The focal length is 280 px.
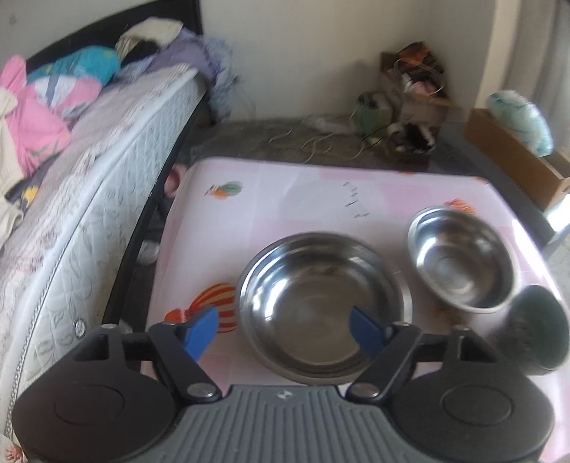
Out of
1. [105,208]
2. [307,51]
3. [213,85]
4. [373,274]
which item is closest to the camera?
[373,274]

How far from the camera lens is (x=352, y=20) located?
1.206 m

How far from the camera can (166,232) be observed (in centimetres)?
38.7

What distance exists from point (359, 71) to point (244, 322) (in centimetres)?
167.4

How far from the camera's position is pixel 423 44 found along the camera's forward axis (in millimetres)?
1151

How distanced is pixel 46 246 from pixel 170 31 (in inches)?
52.85

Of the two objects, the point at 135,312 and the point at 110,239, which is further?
the point at 135,312

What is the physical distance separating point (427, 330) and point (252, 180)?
33.8 cm

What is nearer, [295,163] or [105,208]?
[105,208]

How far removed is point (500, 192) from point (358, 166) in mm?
725

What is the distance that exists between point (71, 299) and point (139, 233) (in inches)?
12.63

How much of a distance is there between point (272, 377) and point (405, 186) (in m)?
0.374

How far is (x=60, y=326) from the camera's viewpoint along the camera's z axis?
34.9cm

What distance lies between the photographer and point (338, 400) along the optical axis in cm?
5.5

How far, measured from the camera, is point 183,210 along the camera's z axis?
40.2 centimetres

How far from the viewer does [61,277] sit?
0.372 m

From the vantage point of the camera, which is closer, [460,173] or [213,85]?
[460,173]

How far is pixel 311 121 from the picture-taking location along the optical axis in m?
1.602

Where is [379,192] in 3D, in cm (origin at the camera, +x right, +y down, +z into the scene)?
(15.5, -6.5, 43.5)

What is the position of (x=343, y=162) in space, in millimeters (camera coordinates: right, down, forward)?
(285, -339, 1314)

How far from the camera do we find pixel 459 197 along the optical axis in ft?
1.401

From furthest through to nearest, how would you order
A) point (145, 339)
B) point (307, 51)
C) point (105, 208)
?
1. point (307, 51)
2. point (105, 208)
3. point (145, 339)

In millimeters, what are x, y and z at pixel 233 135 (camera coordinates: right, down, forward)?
(-300, -564, 1536)
